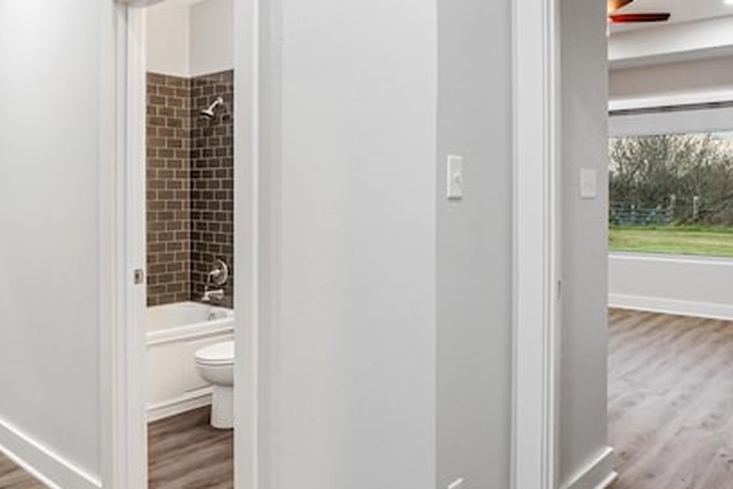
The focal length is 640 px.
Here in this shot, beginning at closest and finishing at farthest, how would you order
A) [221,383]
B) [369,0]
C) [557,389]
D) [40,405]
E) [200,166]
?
[369,0]
[557,389]
[40,405]
[221,383]
[200,166]

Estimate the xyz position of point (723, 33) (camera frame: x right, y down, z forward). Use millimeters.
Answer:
(3273, -1962, 6063)

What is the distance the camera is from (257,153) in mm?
1871

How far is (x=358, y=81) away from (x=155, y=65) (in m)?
2.98

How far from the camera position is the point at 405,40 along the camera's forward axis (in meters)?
1.84

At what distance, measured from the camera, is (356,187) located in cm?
186

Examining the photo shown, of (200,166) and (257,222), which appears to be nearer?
(257,222)

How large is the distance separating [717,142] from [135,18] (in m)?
6.62

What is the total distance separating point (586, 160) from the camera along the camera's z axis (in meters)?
2.74

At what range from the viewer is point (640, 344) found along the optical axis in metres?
5.79

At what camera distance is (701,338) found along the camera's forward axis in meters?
6.01

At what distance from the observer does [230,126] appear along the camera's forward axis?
4293 millimetres

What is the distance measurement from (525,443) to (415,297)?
72 centimetres

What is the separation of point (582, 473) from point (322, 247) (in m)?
1.67

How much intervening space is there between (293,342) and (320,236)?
32cm

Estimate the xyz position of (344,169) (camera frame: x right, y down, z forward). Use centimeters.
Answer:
(-7, -22, 186)

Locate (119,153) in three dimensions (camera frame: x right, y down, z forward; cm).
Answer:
(-96, -35, 239)

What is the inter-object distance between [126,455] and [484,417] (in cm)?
138

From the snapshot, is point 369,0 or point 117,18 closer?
point 369,0

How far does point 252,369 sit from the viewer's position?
6.34 feet

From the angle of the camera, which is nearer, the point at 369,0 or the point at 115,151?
the point at 369,0

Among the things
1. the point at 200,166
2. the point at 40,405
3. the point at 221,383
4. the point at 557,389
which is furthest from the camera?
the point at 200,166

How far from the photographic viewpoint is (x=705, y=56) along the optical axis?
6613 mm
